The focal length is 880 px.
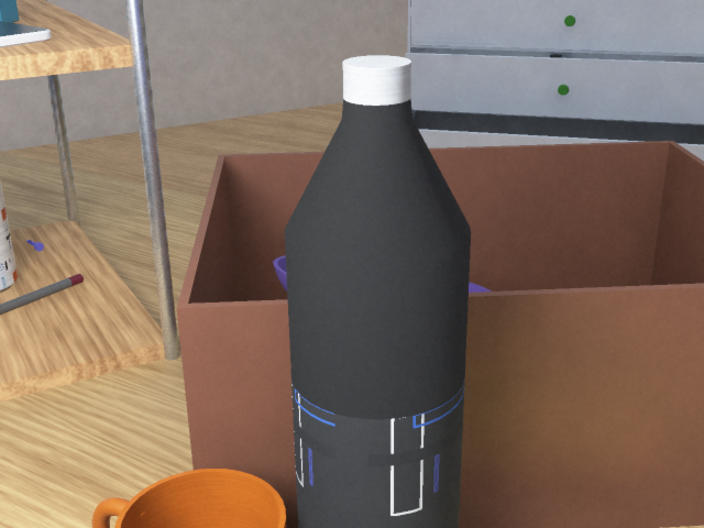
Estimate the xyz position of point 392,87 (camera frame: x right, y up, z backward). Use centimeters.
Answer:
(1.7, 7.6, -37.7)

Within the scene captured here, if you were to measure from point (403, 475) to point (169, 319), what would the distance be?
1.271 ft

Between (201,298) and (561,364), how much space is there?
0.732 feet

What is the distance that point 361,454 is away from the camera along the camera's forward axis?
41.6 centimetres

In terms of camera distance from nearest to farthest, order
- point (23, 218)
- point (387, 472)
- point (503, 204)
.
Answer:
point (387, 472) → point (503, 204) → point (23, 218)

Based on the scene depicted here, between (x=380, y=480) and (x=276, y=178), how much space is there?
395 millimetres

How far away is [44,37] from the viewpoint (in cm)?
68.8

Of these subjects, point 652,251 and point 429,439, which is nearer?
point 429,439

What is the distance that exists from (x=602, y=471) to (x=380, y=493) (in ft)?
0.615

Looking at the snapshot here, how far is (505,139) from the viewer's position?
215.5 cm

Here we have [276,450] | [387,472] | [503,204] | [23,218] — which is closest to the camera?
[387,472]

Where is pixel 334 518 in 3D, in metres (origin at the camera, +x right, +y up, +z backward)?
(-0.008, -0.127, -0.438)

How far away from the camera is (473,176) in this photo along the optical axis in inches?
30.50

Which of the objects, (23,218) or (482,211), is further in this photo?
(23,218)

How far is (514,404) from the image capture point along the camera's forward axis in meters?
0.522

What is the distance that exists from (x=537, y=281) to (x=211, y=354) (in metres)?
0.411

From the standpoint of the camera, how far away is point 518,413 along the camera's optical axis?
525 millimetres

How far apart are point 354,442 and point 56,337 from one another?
1.489 feet

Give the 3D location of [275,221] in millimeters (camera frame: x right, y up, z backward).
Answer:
(-68, 38, -780)

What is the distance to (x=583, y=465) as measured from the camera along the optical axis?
21.37 inches

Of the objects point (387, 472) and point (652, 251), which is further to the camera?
point (652, 251)

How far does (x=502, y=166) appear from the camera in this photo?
773mm

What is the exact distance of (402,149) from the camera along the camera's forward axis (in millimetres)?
383
